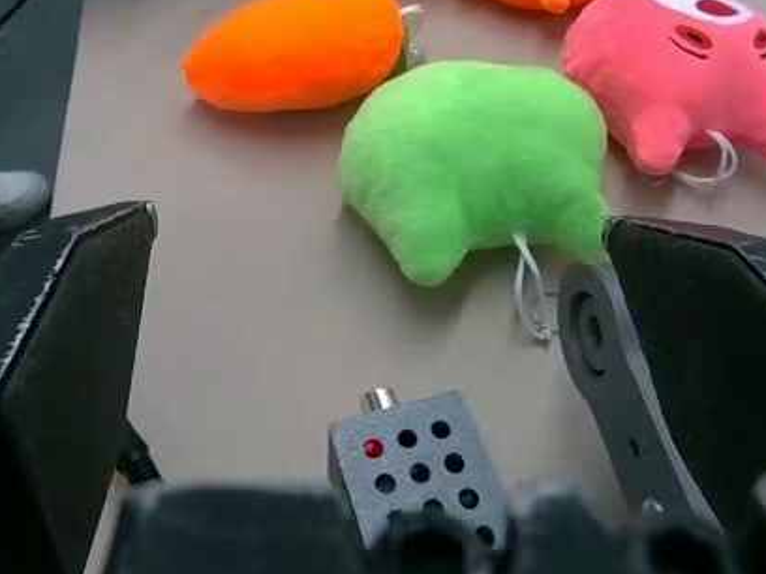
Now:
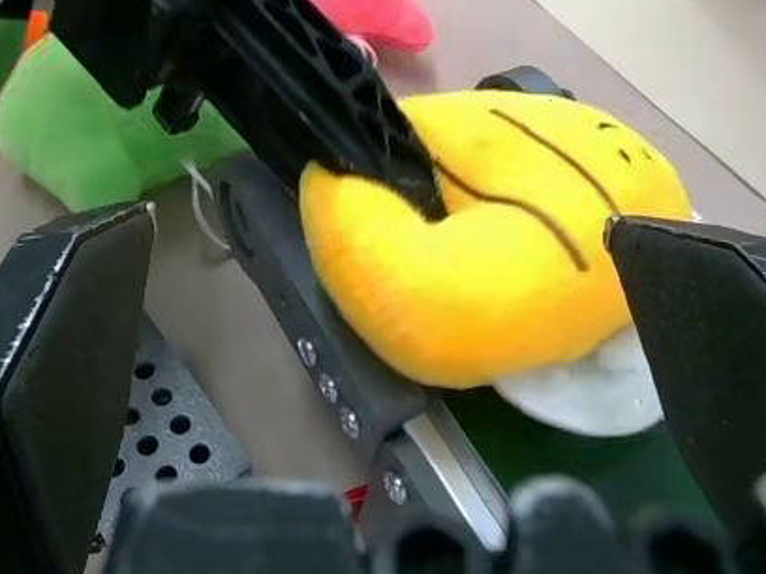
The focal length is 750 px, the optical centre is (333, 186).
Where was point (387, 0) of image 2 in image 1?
[764, 100]
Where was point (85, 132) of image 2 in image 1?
[429, 186]
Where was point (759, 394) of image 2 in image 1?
on the gripper
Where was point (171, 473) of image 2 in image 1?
out of view
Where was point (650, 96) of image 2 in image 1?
out of view
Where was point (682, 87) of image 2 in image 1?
out of view
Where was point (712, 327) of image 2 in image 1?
on the gripper
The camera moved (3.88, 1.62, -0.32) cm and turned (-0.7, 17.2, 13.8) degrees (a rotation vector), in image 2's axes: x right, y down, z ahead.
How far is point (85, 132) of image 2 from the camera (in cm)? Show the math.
In image 1: (429, 186)
Lens distortion: small
Corrected for the turn = (429, 186) rotated by (0.7, -17.2, -13.8) degrees = (200, 181)
Disparity in x = 200 - 85 = 115 px
Pixels from centre = 200 - 333 = -133 px
Depth = (focal length * move right - pixels from centre * move ahead) / disparity = (750 * 3.88 - (-133) * (-0.32)) / 115 = (2910 - 42.56) / 115 = 2867.44 / 115 = 24.9 cm
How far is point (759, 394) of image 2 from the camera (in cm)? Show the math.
In image 1: it moves with the camera, so can't triangulate
Depth: about 7.2 cm
